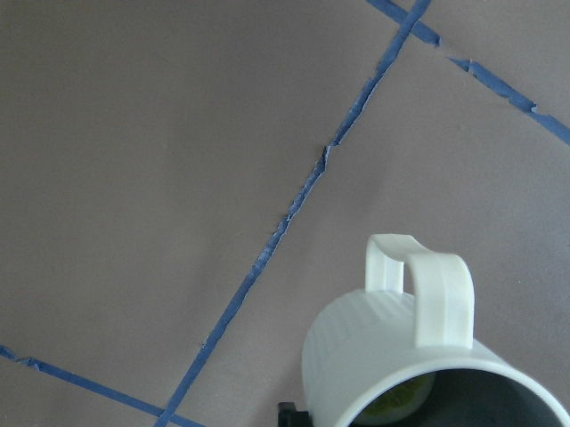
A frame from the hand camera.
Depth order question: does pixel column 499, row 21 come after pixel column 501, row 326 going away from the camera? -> nope
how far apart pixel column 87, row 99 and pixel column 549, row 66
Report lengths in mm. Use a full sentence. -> Going straight from pixel column 87, row 99 to pixel column 549, row 66 covers 352 millimetres.
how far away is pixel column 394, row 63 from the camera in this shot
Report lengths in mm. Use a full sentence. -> The scene depth at pixel column 394, row 63 is 311 millimetres.
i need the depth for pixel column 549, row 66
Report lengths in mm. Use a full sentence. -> In camera coordinates, pixel column 549, row 66 has a depth of 321 millimetres.
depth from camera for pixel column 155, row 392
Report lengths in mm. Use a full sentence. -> The depth of pixel column 155, row 392 is 377 millimetres.
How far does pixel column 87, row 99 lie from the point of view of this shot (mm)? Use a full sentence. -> The range from the camera to pixel column 87, row 99 is 301 millimetres.
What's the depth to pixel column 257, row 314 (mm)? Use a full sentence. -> Pixel column 257, row 314 lies at roughly 363 millimetres from the camera.
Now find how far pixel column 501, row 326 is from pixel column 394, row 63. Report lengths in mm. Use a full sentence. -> A straight line from pixel column 394, row 63 to pixel column 501, row 326 would be 261 millimetres long.
